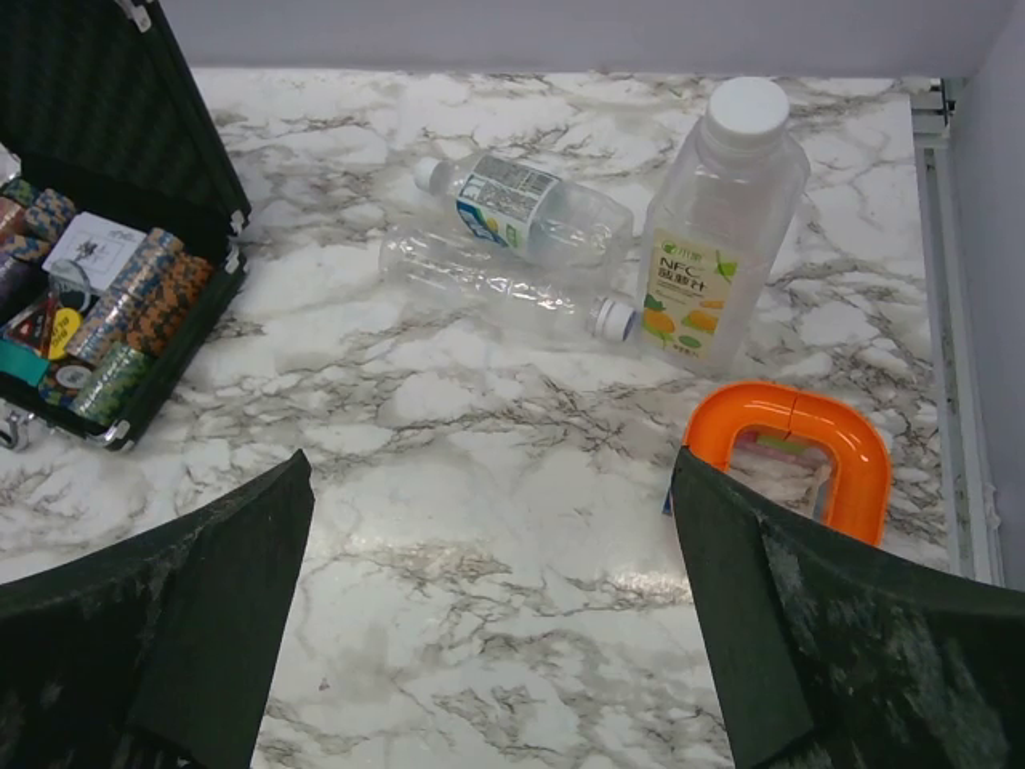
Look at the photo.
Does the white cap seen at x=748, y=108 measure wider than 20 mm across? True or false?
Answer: True
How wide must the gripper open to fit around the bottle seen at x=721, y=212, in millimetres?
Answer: 72 mm
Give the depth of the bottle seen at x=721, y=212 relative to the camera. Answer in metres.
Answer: 0.334 m
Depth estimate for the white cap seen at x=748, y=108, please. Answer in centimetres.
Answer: 30.4 cm
